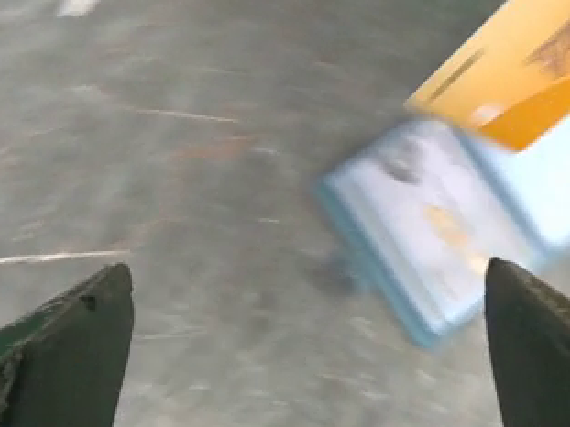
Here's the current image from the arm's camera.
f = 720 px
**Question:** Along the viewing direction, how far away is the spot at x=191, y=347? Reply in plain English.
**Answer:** Somewhere near 36.7 centimeters.

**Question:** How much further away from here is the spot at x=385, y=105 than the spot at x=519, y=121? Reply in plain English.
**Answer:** 14.7 centimeters more distance.

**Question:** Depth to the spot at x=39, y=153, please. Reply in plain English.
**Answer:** 38.3 centimeters, roughly.

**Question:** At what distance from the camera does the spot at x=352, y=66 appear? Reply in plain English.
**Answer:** Approximately 39.2 centimeters.

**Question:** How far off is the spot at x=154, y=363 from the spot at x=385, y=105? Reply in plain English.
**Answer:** Roughly 18.1 centimeters.

